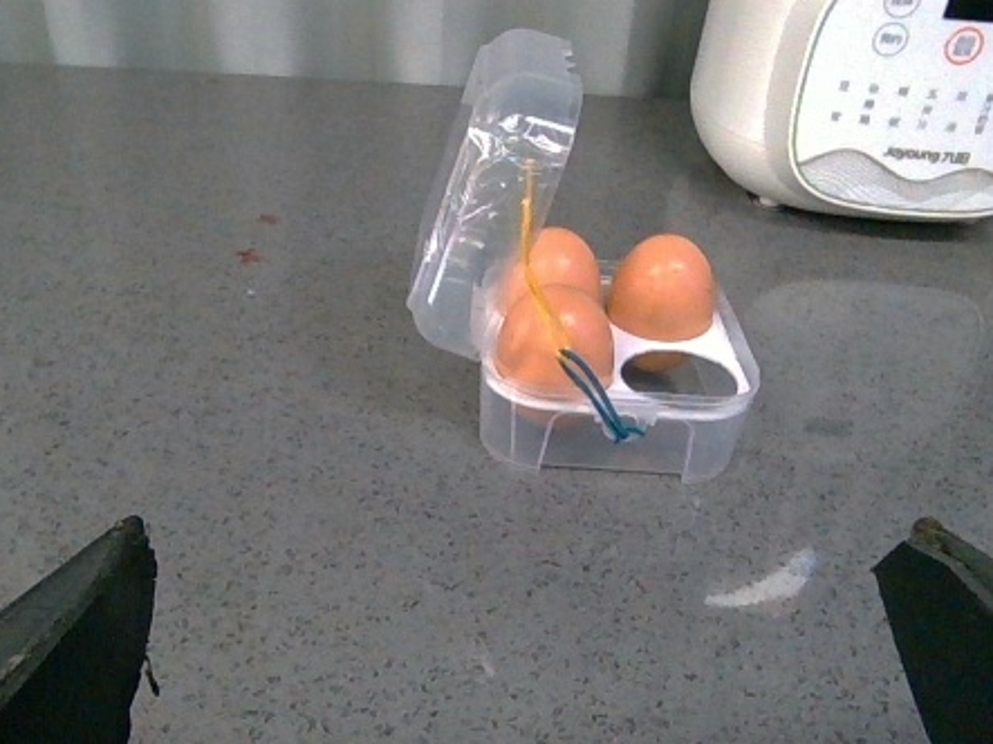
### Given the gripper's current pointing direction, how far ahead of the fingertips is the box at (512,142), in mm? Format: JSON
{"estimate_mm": 198}

